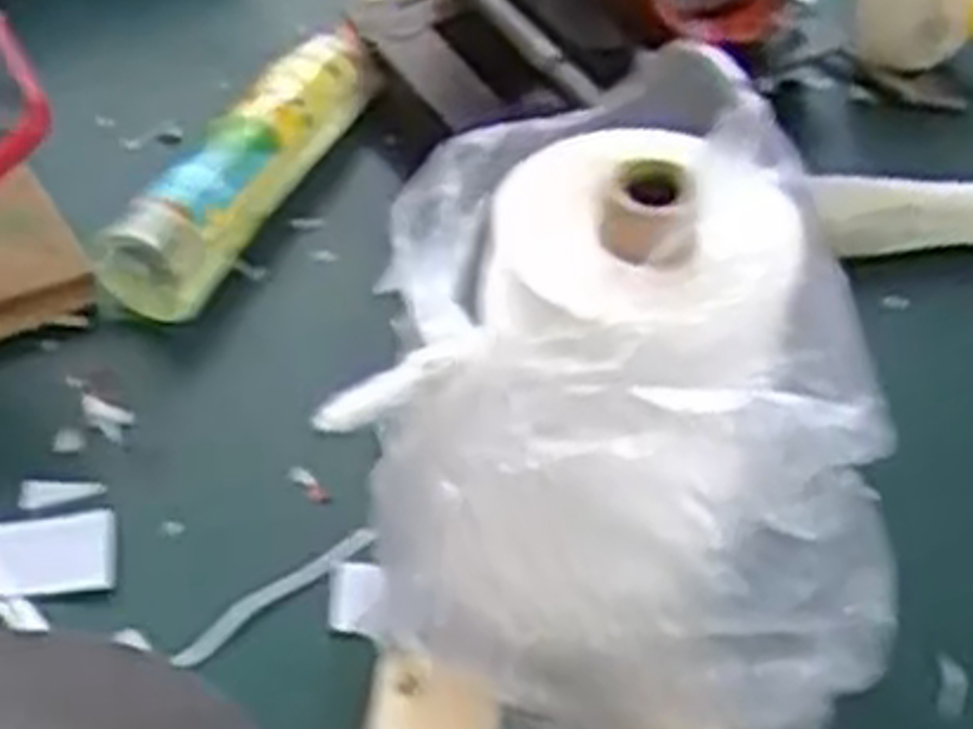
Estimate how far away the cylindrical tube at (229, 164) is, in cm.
73.2
